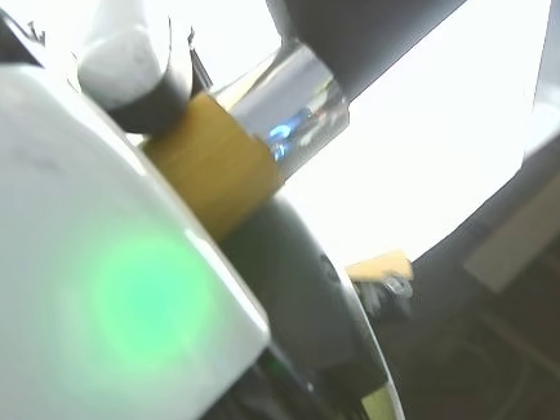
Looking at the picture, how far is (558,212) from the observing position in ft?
5.70

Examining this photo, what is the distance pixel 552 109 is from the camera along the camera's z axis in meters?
0.59

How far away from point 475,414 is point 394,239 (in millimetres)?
1631

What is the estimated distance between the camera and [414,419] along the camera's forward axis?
1.83 meters

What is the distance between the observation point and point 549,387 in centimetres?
174.6

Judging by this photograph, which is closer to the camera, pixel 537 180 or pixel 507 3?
pixel 507 3

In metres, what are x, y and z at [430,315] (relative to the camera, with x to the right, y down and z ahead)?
(0.637, 0.450, 1.791)

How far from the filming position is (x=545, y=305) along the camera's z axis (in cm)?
178.2

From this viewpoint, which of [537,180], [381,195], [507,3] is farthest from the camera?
[537,180]

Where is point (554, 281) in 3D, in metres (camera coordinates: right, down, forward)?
(1.180, 0.306, 1.773)

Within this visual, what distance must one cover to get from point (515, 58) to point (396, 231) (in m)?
0.27

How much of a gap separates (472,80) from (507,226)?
1.46 metres

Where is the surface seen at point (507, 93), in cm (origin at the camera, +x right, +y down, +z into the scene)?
(29.5, -15.1, 53.9)

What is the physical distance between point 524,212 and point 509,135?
1335mm

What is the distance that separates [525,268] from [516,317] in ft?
0.74

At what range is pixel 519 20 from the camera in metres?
0.46

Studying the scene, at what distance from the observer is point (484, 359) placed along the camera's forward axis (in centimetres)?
181.2

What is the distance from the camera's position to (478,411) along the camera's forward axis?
1.82m

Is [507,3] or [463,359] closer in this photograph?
[507,3]

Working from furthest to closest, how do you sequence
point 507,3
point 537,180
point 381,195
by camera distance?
1. point 537,180
2. point 381,195
3. point 507,3

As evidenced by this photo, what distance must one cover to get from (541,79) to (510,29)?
0.13m

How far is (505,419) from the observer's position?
1794mm

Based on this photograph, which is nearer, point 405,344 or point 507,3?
point 507,3
